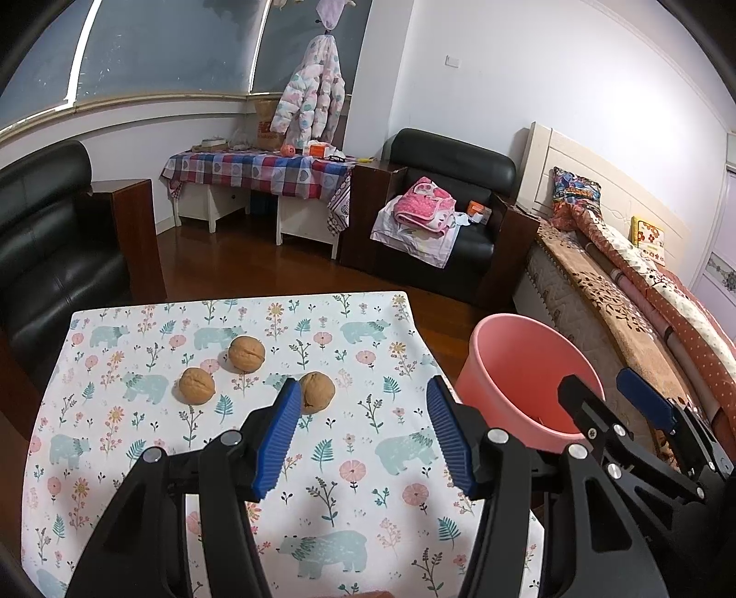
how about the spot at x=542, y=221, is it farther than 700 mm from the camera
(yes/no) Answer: yes
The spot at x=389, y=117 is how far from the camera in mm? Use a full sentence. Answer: From the viewpoint of this photo, the spot at x=389, y=117 is 1522 mm away.
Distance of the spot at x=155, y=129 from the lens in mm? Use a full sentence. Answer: The spot at x=155, y=129 lies at roughly 1109 mm from the camera.
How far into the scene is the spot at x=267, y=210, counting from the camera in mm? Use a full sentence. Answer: The camera's distance to the spot at x=267, y=210 comes out to 1934 mm.
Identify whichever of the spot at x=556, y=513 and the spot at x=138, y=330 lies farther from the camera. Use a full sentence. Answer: Depth comparison of the spot at x=556, y=513 and the spot at x=138, y=330: the farther is the spot at x=138, y=330.
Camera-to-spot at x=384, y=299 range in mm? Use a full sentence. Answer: Measured from the camera, the spot at x=384, y=299 is 417 mm away.
